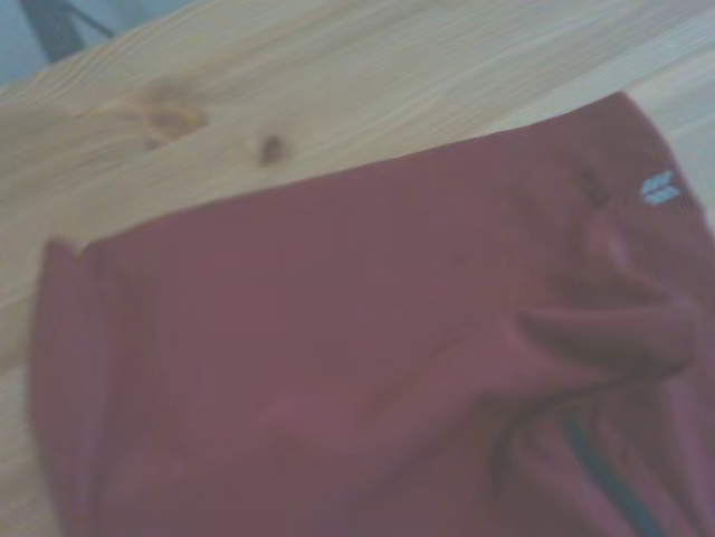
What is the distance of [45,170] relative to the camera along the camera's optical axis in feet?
1.266

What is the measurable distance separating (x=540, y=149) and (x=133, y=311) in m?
0.226

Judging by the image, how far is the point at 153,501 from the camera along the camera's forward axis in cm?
28.9

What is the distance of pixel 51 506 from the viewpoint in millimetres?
308

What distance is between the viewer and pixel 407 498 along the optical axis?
0.283 meters

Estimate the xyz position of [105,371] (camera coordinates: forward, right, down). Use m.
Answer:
(0.326, -0.118, 0.047)

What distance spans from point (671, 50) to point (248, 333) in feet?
0.926

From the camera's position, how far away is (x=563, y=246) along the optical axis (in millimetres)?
339

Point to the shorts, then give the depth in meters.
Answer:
(660,187), 0.347 meters

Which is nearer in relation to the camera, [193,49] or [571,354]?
[571,354]

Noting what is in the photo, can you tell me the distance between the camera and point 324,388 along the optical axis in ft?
1.012

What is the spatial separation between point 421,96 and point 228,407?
0.204 m

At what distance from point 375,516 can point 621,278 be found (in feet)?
0.514

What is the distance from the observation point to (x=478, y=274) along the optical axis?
1.103ft

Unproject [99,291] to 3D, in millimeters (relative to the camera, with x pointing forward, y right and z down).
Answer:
(348, -129, 10)

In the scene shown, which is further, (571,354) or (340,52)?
(340,52)

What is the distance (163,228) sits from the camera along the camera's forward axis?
1.187ft
